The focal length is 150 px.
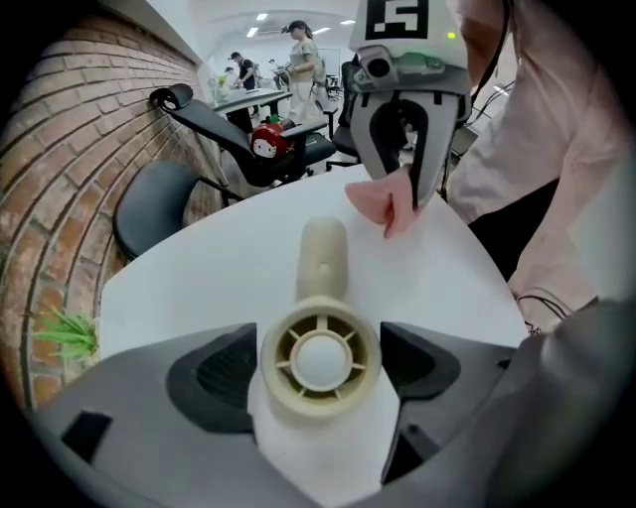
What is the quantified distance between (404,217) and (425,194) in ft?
0.086

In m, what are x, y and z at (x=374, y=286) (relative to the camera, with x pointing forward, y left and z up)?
(0.137, -0.053, -0.034)

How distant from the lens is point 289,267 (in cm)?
14.4

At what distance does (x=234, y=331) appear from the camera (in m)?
0.062

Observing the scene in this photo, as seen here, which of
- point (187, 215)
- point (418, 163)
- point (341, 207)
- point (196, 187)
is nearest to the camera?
point (418, 163)

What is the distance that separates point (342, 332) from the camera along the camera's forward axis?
0.227 ft

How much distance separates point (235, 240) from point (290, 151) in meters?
0.939

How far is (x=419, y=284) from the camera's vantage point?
0.138 metres

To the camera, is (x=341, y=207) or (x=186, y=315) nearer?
(x=186, y=315)

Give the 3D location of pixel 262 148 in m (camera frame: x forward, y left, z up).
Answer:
(0.750, 0.336, 0.614)

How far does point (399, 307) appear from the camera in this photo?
12.7 centimetres

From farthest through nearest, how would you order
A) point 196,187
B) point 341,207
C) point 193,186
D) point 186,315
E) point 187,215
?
point 196,187
point 187,215
point 193,186
point 341,207
point 186,315

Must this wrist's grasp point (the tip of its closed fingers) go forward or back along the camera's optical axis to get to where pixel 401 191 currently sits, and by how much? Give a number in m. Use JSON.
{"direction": "back", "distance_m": 0.019}

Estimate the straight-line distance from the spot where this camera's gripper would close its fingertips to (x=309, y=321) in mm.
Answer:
46

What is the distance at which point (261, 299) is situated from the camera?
129 mm

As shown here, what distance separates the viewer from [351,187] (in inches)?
3.94

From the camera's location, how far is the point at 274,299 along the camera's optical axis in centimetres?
12.9

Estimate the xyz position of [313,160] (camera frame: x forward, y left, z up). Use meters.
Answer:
(0.904, 0.040, 0.611)

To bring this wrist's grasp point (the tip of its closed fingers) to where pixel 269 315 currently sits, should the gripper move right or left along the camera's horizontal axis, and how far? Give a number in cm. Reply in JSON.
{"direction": "left", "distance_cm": 5.2}

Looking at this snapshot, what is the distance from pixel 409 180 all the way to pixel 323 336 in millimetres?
121

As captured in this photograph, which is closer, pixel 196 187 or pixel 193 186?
pixel 193 186

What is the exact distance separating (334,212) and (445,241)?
156 mm

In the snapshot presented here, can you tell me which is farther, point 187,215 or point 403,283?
point 187,215

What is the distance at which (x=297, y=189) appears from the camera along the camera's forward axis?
7.67 inches

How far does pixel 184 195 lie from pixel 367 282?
0.576 metres

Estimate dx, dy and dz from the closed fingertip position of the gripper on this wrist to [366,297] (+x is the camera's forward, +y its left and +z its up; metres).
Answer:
(0.022, -0.035, 0.011)

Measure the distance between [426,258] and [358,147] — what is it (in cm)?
14.3
